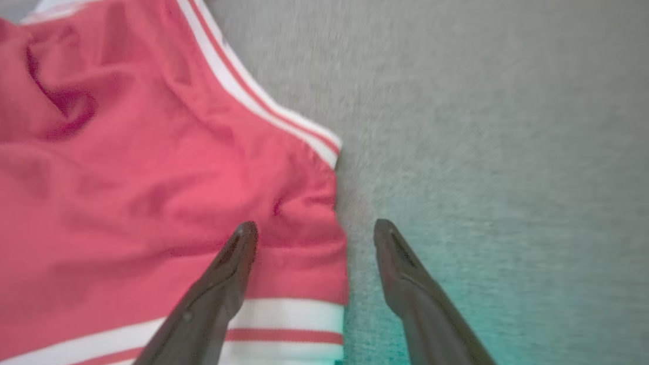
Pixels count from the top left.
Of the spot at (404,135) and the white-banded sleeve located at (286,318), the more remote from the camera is the spot at (404,135).
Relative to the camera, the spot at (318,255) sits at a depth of 102 millimeters.
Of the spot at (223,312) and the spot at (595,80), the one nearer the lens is the spot at (223,312).
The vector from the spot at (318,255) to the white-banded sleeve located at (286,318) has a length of 24 millimeters.
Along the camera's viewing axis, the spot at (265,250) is 103 millimeters out.
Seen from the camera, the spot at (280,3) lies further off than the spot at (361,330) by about 82 millimeters.
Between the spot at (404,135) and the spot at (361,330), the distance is 82 millimeters.
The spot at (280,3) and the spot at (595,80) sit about 168 millimeters from each other.
